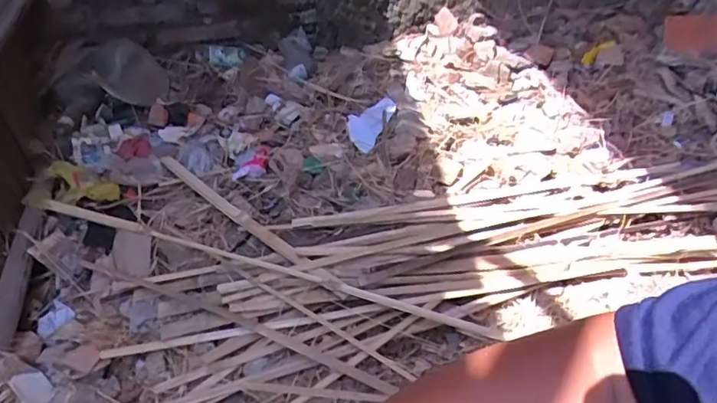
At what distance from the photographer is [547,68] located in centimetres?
140.0

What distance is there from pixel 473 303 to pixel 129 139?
2.715ft

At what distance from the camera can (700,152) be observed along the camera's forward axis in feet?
3.922

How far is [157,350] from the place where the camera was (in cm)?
83.9

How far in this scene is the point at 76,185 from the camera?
110.3 cm

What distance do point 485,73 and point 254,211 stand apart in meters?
0.717

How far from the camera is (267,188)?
107.7 cm

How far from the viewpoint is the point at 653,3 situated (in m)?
1.881

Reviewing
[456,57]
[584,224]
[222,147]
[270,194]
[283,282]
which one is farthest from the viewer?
[456,57]

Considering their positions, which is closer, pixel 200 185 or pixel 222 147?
pixel 200 185

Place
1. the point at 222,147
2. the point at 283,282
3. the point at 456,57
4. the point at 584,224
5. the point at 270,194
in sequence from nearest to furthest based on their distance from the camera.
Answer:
the point at 283,282
the point at 584,224
the point at 270,194
the point at 222,147
the point at 456,57

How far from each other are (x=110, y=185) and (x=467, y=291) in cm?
71.0

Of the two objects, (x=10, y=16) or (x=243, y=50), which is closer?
(x=10, y=16)

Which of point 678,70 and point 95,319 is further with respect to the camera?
point 678,70

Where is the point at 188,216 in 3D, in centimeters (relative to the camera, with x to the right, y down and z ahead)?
(-32.1, 2.8, 105.8)

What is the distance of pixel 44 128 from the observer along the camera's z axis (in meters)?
1.176

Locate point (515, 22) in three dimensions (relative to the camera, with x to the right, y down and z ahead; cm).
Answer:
(47.2, -53.9, 168.8)

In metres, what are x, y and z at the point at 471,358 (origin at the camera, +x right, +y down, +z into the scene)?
(0.063, 0.088, 0.314)

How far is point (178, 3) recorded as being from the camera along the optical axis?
1373 mm

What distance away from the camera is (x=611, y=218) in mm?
987

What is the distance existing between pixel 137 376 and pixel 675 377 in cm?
77.2

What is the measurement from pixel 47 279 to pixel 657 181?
1.128 metres

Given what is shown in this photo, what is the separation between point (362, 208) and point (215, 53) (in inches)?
26.45
